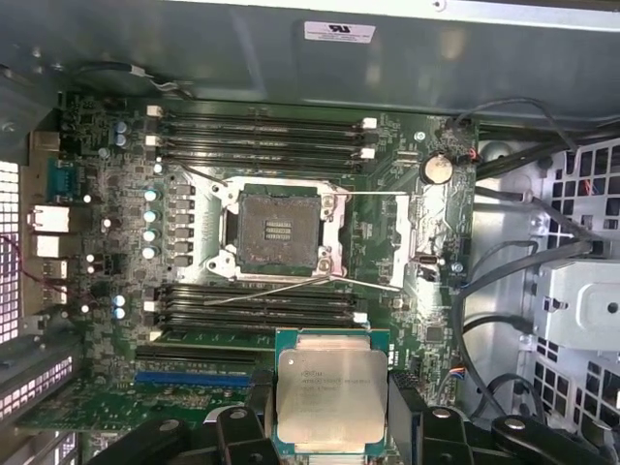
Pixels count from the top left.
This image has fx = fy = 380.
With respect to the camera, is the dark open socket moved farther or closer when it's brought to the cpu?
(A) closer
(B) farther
A
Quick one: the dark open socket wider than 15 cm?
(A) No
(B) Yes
A
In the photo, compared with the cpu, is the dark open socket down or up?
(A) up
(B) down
A
